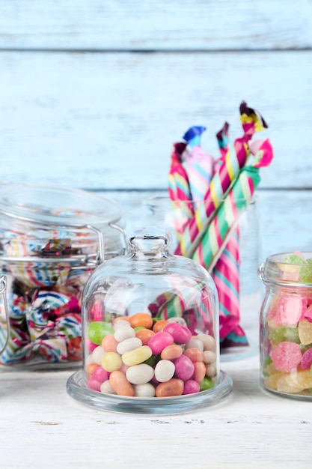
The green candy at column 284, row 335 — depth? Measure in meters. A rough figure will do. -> 0.67 m
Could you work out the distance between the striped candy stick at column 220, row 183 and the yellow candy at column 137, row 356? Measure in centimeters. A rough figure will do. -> 20 cm
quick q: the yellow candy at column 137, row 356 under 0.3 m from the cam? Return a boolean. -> false
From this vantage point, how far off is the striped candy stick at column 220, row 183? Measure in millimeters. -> 779 mm
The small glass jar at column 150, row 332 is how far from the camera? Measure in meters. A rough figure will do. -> 0.65 m
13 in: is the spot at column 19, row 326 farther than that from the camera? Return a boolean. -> true
